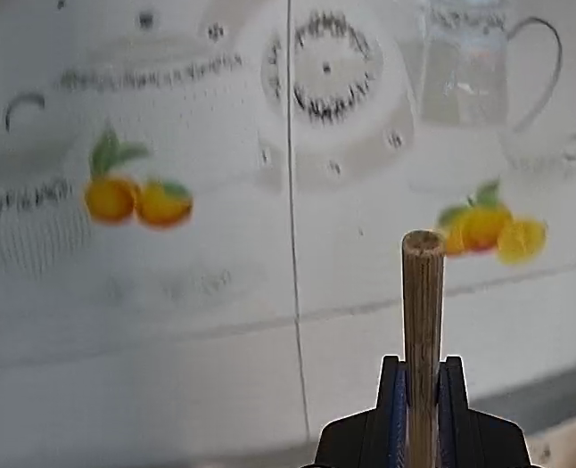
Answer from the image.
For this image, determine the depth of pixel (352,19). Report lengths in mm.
309 mm.
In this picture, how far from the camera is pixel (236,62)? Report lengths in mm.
305 mm.
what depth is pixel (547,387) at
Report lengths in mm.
438 mm.
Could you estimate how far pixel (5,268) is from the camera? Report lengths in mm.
314 mm.
